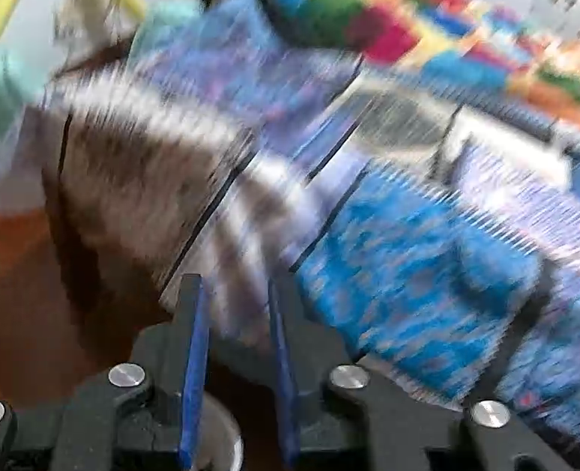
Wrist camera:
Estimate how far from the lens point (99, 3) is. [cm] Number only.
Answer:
115.6
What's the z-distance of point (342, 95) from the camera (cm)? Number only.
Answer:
64.7
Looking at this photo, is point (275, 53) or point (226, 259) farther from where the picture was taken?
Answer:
point (275, 53)
